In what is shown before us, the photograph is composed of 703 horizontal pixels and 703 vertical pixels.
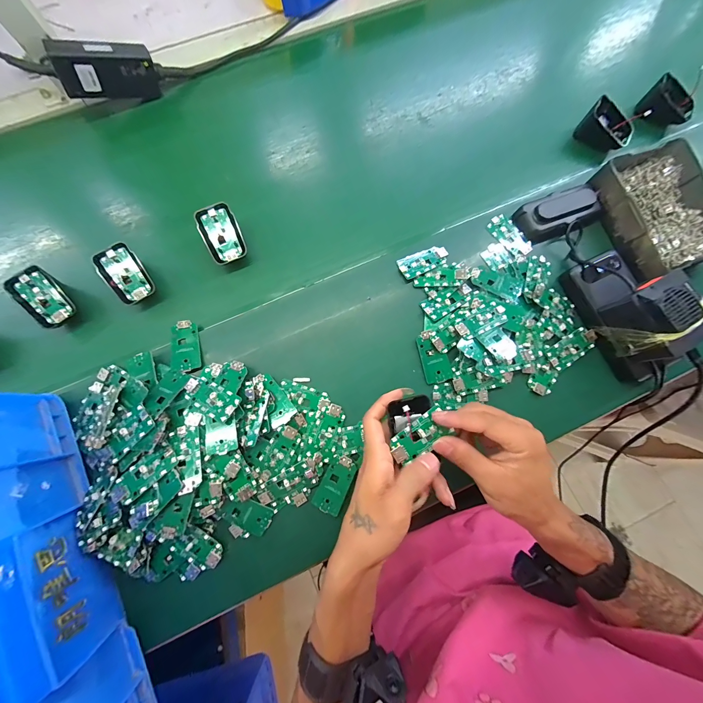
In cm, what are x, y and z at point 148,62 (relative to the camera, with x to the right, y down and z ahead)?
(-28.1, -39.9, 41.7)

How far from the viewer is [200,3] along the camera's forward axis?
499mm

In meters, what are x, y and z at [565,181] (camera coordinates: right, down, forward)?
(0.298, -0.237, 0.421)

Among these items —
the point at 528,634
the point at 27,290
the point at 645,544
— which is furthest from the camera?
the point at 645,544

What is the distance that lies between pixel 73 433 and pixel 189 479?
0.16 m

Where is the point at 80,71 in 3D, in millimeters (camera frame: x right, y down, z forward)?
(-352, -363, 393)

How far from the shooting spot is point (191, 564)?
31.8 centimetres

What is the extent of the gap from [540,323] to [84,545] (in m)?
0.55

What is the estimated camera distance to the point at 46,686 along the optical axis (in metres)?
0.22

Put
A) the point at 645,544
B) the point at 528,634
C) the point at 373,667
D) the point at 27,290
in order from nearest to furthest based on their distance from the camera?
the point at 373,667 → the point at 528,634 → the point at 27,290 → the point at 645,544

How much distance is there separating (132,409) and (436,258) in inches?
15.47

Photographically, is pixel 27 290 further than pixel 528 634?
Yes

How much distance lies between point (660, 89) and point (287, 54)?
592mm

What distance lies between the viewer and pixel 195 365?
353 millimetres

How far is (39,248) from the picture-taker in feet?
1.32

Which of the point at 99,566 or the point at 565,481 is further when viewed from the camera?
the point at 565,481

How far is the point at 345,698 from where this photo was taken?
0.822 ft

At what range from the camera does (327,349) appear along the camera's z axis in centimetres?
37.0

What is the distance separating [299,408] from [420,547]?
0.805ft

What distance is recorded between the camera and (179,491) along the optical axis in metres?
0.29

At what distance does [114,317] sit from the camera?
408 millimetres

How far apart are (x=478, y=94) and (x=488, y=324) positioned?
378 millimetres

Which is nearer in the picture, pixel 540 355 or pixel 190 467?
pixel 190 467
